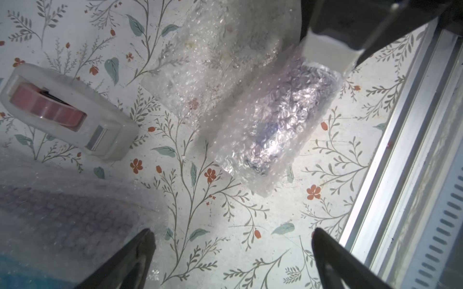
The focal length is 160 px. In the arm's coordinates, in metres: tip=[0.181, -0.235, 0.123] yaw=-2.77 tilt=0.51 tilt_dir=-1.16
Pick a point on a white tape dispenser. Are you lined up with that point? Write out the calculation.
White tape dispenser: pixel (52, 101)
Going straight down, the gripper lands at: (233, 190)
Offset right in the image ~ -0.171 m
Offset up in the image ~ 0.092 m
Image right, in the arm's axes = (cos(yaw), sin(yaw)) = (cos(-2.77), sin(-2.77)) = (-0.932, -0.363)
Image up, in the arm's axes = (-sin(yaw), cos(yaw)) = (0.363, -0.932)
Move = offset right * image right + offset up * image up = -0.171 * (-0.932, -0.363) + 0.092 * (0.363, -0.932) = (0.193, -0.024) m
Goal = tip + move = (0.181, -0.235) + (0.193, -0.024) = (0.374, -0.259) m
Length of the move = sqrt(0.193**2 + (-0.024)**2) = 0.194 m
Lined up (within 0.02 m)? 0.194 >= 0.02, so no
